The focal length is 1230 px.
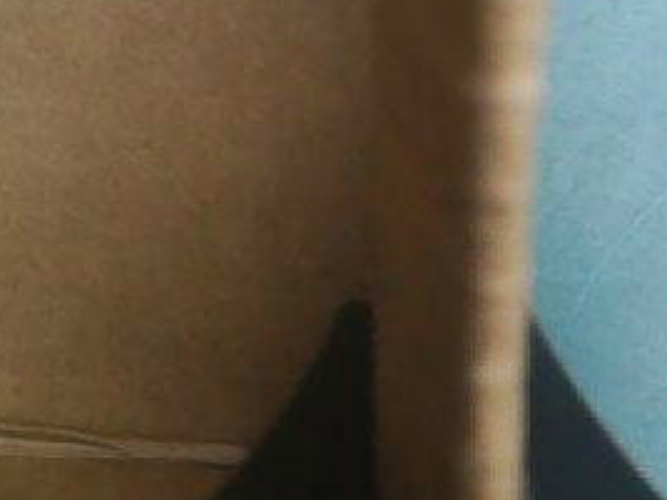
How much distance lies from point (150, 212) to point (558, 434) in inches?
3.67

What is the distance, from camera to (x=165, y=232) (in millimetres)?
177

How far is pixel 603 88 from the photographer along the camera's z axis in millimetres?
291

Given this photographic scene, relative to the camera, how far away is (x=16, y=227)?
17.7 cm

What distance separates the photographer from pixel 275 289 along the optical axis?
0.593 ft

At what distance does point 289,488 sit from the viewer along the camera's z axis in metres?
0.09

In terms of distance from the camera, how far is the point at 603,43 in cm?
29.1

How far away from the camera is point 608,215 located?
292 mm

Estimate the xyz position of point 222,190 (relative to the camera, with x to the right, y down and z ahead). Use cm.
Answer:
(-1.6, -0.8, 17.5)

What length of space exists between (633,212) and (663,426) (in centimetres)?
5.0

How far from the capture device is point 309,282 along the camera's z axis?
18.0 cm

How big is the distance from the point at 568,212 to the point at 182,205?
0.14 meters

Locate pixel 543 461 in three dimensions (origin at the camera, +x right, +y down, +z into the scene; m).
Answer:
(0.015, 0.015, 0.093)

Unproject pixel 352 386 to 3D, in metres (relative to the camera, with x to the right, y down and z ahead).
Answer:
(0.002, 0.011, 0.102)

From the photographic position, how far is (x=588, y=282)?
29.3 cm

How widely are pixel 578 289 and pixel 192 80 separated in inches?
5.90
